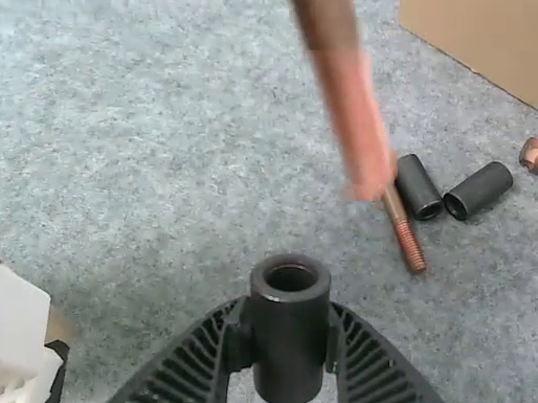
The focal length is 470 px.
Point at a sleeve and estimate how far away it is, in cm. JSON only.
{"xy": [289, 355], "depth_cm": 11.7}
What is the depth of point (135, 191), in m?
0.278
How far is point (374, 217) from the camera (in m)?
0.262
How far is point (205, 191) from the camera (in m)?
0.276
